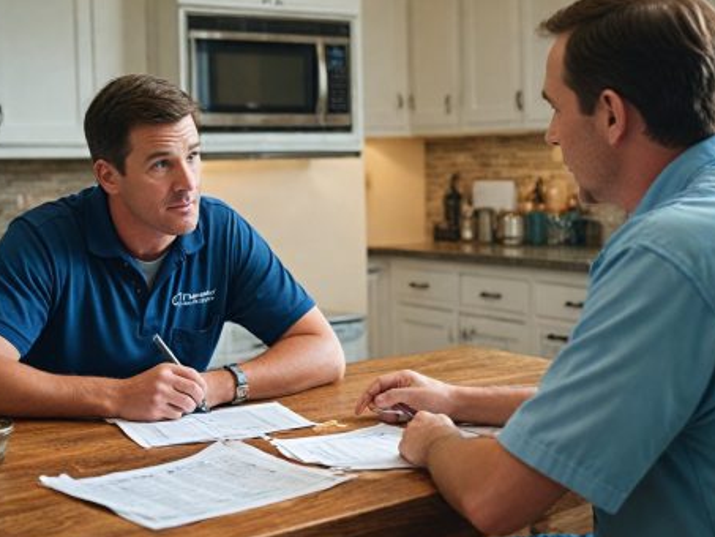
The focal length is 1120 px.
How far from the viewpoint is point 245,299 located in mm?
2513

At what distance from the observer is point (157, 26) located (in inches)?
181

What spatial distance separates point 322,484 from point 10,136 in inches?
121

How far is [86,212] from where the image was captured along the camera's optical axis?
7.86 feet

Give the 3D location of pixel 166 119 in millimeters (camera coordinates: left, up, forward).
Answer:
(394, 308, 2325)

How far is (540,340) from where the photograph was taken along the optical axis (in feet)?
15.9

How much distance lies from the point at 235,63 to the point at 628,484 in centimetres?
352

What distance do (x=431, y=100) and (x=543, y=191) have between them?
2.39 feet

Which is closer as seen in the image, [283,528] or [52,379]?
[283,528]

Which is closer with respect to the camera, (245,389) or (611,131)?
(611,131)

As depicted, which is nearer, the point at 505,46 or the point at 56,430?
the point at 56,430

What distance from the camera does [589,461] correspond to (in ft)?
4.40

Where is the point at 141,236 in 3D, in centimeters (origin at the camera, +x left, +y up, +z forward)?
(46, 7, 239)

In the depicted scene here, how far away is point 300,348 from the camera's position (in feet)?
7.68

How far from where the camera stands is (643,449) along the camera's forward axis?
133 cm

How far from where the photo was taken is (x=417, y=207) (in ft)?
20.5

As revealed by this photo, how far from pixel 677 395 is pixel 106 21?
3.64 meters

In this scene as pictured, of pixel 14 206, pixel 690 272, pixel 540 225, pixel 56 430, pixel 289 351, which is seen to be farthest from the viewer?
pixel 540 225

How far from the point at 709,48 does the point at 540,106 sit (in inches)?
146

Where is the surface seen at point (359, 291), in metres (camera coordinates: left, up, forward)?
(-0.01, -0.11, 5.20)

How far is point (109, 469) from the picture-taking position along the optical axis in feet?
5.62

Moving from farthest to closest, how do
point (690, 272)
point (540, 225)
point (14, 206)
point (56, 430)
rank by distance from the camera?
1. point (540, 225)
2. point (14, 206)
3. point (56, 430)
4. point (690, 272)

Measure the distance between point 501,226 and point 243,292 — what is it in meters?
3.30
